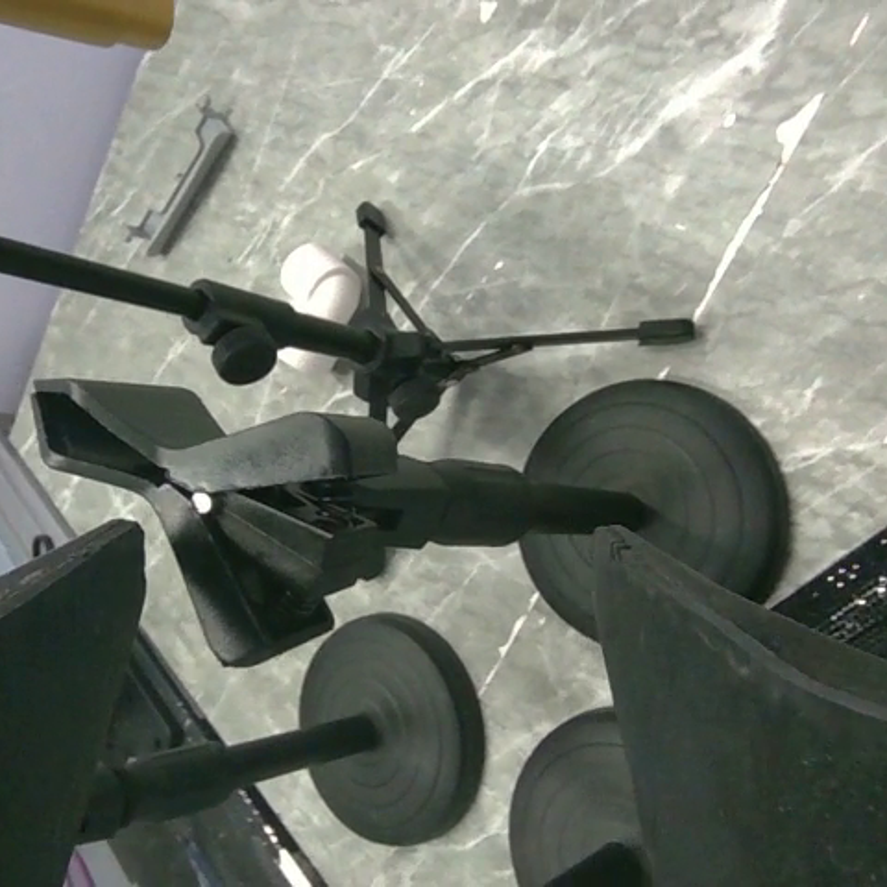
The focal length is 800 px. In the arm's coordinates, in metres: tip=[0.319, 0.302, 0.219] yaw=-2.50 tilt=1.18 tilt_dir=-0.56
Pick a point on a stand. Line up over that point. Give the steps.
Stand: at (388, 738)
Where the gripper would land: (739, 558)
Error right in the picture ≈ -0.162 m
Error up in the picture ≈ -0.084 m
Picture right, in the arm's axes = (cos(yaw), sin(yaw)) = (cos(-2.50), sin(-2.50)) = (-0.801, -0.598)
Picture up, in the arm's axes = (-sin(yaw), cos(yaw)) = (0.598, -0.801)
Move = error right × picture right + error up × picture up = -0.162 × (-0.801, -0.598) + (-0.084) × (0.598, -0.801) = (0.080, 0.164) m
Target = tip + move = (0.319, 0.302) + (0.080, 0.164) = (0.399, 0.466) m
Length of the move = √(0.080² + 0.164²) = 0.182 m
Already lined up (within 0.02 m)? 0.182 ≥ 0.02, so no
